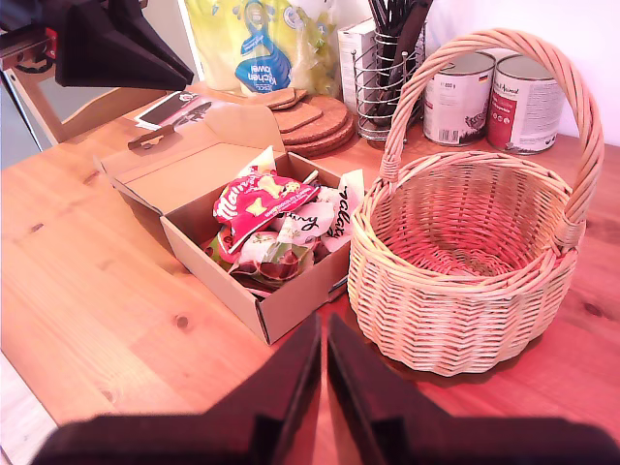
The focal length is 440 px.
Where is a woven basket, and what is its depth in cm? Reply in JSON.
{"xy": [466, 321], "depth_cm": 33.1}
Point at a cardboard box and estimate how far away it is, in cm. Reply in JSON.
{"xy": [291, 300], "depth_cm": 42.6}
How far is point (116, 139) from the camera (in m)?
0.862
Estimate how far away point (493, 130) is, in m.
0.672
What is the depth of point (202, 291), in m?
0.508
